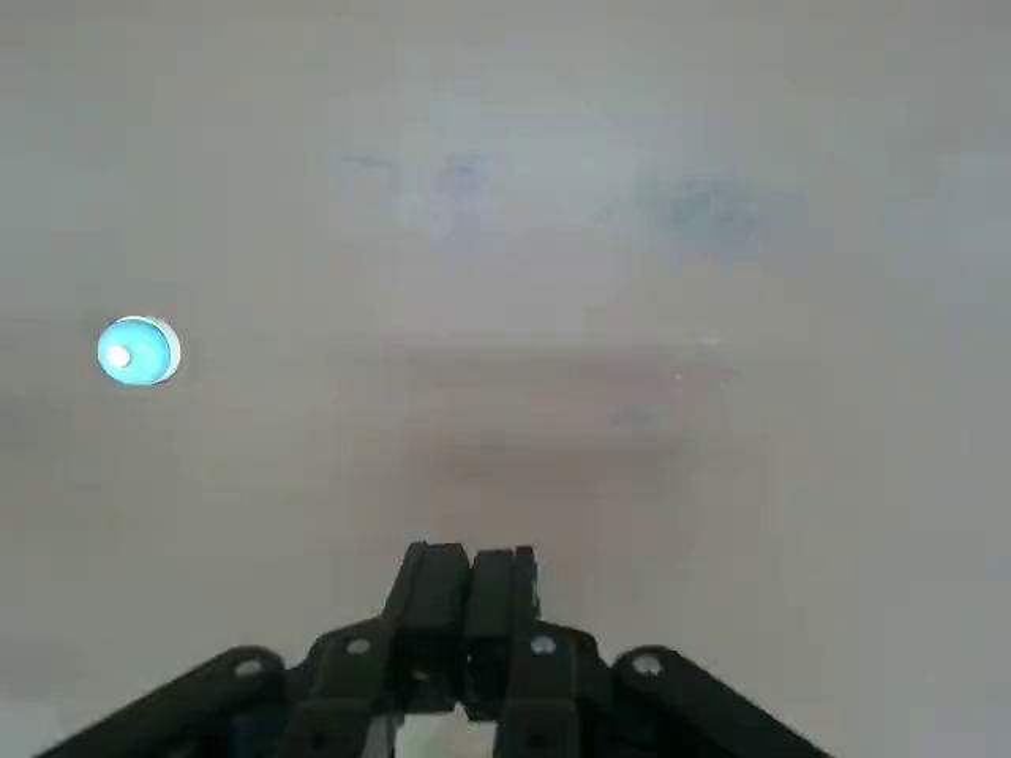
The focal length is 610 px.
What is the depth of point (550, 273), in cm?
54.1
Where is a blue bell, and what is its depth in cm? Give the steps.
Position in the image: (138, 346)
Edges: (138, 316), (138, 384)
Size in the image = 384 - 316 = 68 px
Real size ≈ 6.0 cm
Distance from the camera = focal length · real size / size in the image = 610 · 6.0 / 68 = 53.8 cm
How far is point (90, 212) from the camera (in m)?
0.534
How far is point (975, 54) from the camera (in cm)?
49.6
